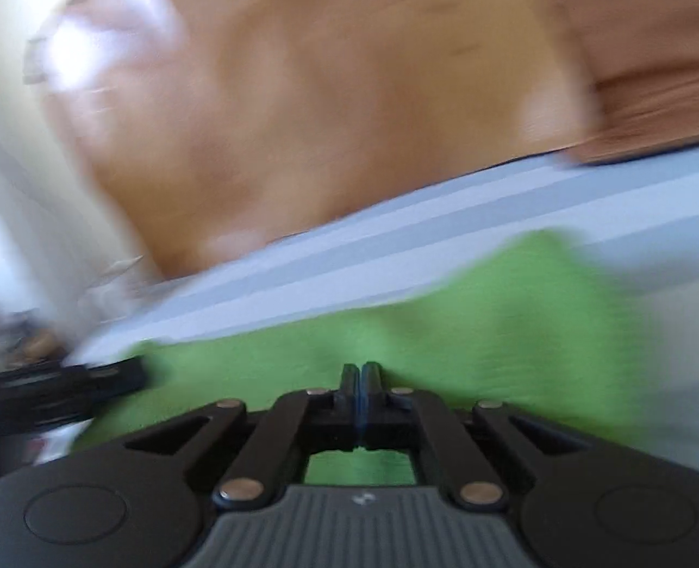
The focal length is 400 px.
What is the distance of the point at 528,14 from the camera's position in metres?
0.316

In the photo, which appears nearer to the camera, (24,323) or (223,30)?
(223,30)

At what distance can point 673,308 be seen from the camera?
0.443ft

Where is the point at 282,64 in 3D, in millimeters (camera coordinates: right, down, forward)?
(-82, -264, 434)

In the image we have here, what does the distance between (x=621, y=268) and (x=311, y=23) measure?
0.411 meters

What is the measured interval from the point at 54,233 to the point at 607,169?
94.0 cm

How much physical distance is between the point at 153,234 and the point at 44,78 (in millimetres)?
382

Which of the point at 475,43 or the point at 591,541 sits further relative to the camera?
the point at 475,43

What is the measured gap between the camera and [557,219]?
24.6cm

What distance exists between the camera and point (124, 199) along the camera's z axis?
0.617 metres

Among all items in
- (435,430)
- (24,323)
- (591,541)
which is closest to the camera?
(591,541)

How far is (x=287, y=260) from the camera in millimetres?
444

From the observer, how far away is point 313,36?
405mm

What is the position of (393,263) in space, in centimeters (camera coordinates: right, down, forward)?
(3.4, -1.6, 31.0)

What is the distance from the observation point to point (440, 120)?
419mm

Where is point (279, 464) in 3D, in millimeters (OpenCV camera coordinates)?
(-12, 31, 64)

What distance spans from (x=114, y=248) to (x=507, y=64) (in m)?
0.724

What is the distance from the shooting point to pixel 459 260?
266mm

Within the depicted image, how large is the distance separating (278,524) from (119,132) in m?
0.665

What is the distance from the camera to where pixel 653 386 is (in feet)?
0.377

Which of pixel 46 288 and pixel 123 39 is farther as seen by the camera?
pixel 46 288

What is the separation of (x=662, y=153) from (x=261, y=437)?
34.9 centimetres

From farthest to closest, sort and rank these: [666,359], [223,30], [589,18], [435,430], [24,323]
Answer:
[24,323] > [223,30] > [589,18] > [666,359] > [435,430]
